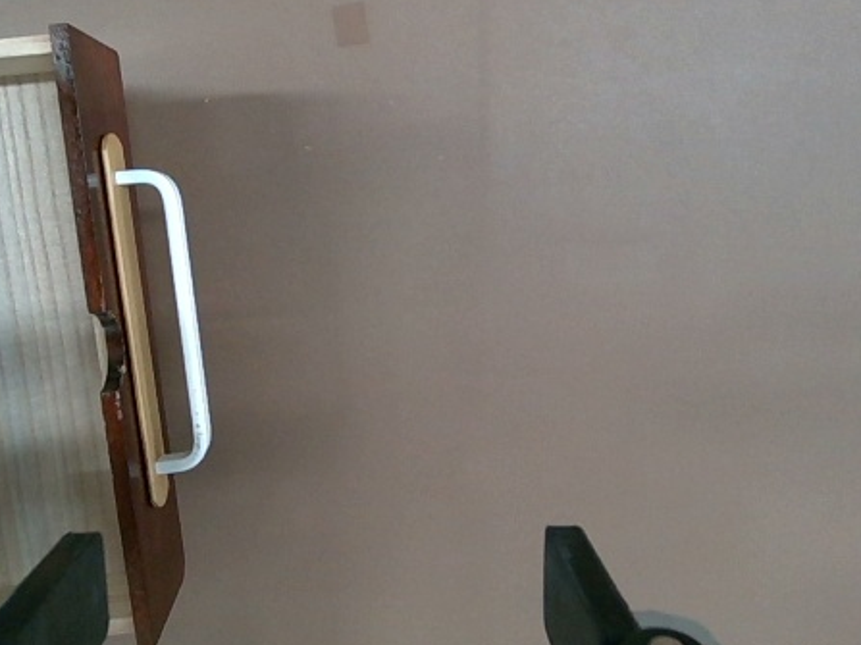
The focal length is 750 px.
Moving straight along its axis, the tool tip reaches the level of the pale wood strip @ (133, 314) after 24.5 cm.
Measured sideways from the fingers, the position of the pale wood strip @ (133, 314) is 11.8 cm to the left.
